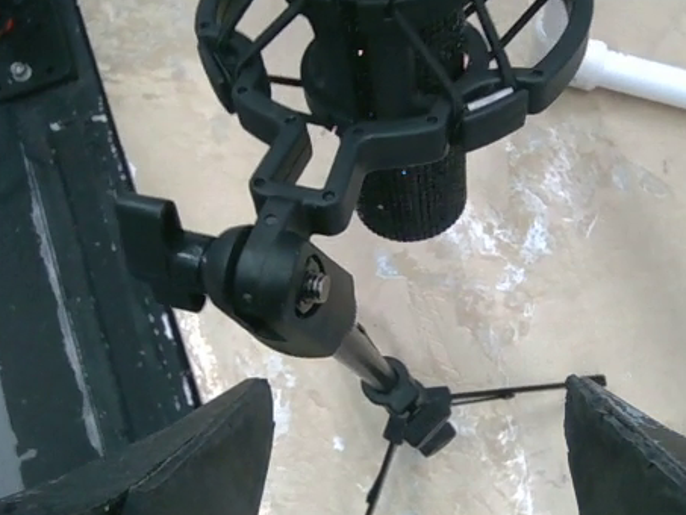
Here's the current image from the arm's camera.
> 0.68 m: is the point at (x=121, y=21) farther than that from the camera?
Nope.
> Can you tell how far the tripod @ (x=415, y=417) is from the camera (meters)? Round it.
0.36
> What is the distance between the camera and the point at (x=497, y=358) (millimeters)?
406
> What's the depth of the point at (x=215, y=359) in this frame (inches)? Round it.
17
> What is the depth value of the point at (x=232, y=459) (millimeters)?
117
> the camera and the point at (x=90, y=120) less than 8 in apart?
Nope.
